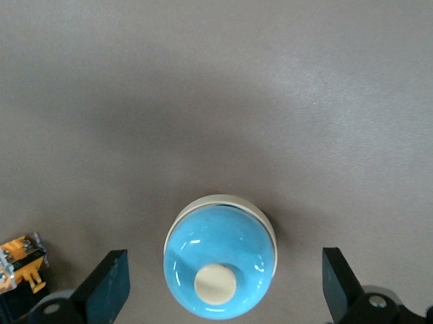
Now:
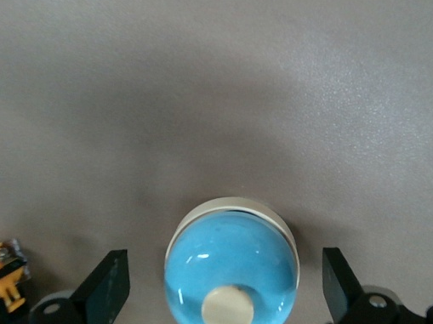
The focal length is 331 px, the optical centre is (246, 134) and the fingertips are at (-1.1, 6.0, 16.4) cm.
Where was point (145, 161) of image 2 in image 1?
[147, 164]
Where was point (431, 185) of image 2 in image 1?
[387, 182]
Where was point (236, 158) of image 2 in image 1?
[224, 161]
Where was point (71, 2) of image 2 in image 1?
[84, 33]
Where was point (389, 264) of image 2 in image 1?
[353, 250]
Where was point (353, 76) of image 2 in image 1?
[319, 92]
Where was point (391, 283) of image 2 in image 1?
[356, 266]
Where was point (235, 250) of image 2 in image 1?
[222, 237]
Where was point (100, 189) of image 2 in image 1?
[109, 189]
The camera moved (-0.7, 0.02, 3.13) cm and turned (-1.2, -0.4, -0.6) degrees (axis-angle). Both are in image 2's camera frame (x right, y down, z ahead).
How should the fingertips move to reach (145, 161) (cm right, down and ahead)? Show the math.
Same point in image 1: (147, 164)
Lens distortion: small
Corrected for the turn = (147, 164) rotated by (1.2, 0.4, 0.6) degrees = (149, 156)
Disparity in y = 156 − 161 = -5 px, too small to triangulate
Estimated depth ≈ 16.2 cm
Right of the camera = (x − centre x) × depth / focal length = (145 − 246) × 16.2 / 331 = -4.9 cm
Down from the camera = (y − centre y) × depth / focal length = (161 − 134) × 16.2 / 331 = 1.3 cm
Offset = (right, down, depth) − fingertips = (-4.9, 1.3, 16.2) − (-1.1, 6.0, 16.4) = (-3.8, -4.7, -0.2) cm
Between the fingers? no
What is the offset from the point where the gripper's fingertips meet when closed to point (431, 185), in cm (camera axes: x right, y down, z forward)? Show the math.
Same point in image 1: (387, 182)
Lens distortion: small
Corrected for the turn = (387, 182) rotated by (1.2, 0.4, 0.6) degrees = (389, 177)
Disparity in x = 389 − 431 = -42 px
Pixels from centre = 389 − 246 = 143 px
Depth = (focal length × move right − pixels from centre × move ahead) / disparity = (331 × (-0.7) − 143 × 3.13) / (-42) = (-231.7 − 447.59) / (-42) = -679.29 / (-42) = 16.2 cm
Right of the camera = (x − centre x) × depth / focal length = (431 − 246) × 16.2 / 331 = 9.1 cm
Down from the camera = (y − centre y) × depth / focal length = (185 − 134) × 16.2 / 331 = 2.5 cm
Offset = (right, down, depth) − fingertips = (9.1, 2.5, 16.2) − (-1.1, 6.0, 16.4) = (10.2, -3.5, -0.2) cm
Between the fingers? no
